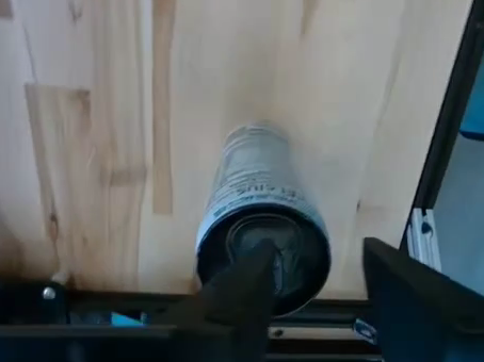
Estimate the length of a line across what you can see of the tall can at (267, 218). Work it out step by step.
Real size ≈ 5.1 cm
Endpoints: (209, 201), (327, 237)
Size in pixels = √((327 − 209)² + (237 − 201)²) = 123 px
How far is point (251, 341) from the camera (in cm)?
7.1
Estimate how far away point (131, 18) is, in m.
0.233
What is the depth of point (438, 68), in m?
0.270
